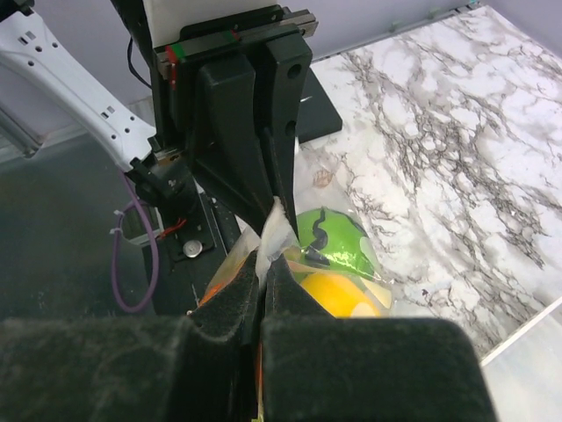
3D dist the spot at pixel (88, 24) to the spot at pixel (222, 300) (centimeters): 66.8
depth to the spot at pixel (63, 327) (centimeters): 3.3
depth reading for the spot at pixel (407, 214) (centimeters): 54.0
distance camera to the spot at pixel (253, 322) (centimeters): 7.6
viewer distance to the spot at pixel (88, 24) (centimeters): 57.2
